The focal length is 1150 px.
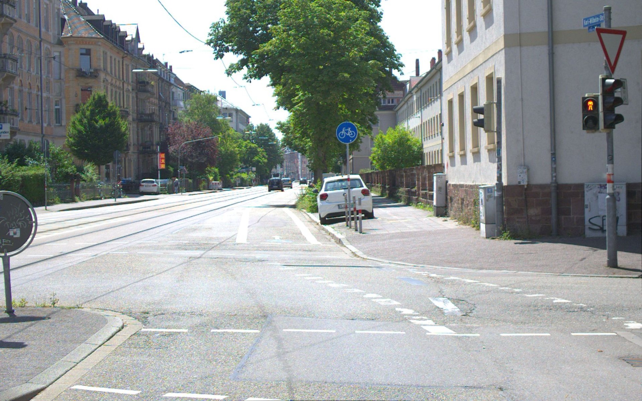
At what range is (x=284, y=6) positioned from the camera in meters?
59.7

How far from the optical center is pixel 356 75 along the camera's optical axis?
5041cm

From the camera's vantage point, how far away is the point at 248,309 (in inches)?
499

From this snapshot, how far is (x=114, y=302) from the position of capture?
13425 millimetres

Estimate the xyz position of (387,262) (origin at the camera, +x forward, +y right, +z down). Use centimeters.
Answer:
(2087, 124, 119)

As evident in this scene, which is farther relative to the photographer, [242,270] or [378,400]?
[242,270]

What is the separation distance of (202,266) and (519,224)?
23.9 ft

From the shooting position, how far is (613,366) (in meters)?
9.46

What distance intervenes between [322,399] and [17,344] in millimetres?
3385

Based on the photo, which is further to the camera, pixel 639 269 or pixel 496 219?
pixel 496 219

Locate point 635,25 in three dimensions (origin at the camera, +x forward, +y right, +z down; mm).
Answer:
(22351, 6184, -3310)

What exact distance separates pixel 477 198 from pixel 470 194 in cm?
64

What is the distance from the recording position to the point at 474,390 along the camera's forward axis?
8499mm

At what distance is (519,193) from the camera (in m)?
23.2

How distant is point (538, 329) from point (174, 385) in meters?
4.42

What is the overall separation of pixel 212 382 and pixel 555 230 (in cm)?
1543

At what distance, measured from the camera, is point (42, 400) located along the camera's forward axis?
7.84 m

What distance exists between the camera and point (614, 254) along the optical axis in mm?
20291

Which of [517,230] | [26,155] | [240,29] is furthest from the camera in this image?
[26,155]

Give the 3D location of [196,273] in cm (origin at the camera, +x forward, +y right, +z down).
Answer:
(1784, -191, 120)

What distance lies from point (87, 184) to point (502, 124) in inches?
2103

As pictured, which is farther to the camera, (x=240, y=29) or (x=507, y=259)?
(x=240, y=29)

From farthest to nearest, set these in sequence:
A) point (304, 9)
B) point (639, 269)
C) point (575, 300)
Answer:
1. point (304, 9)
2. point (639, 269)
3. point (575, 300)
